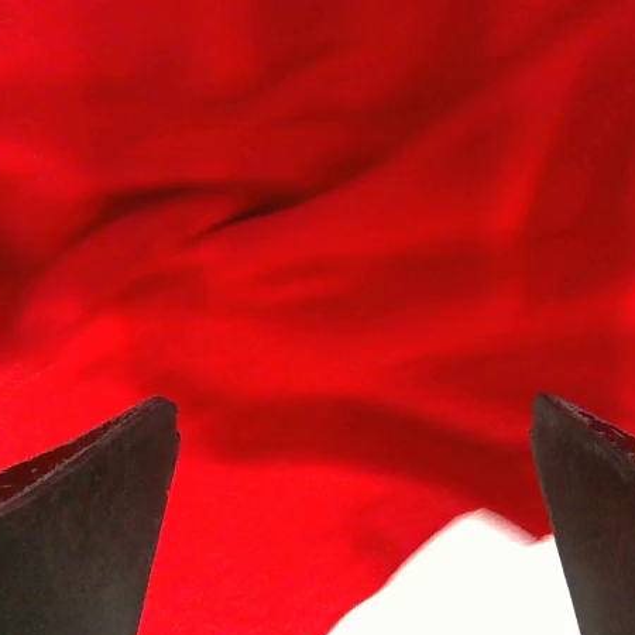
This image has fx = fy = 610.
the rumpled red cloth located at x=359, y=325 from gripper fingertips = 0.04 metres
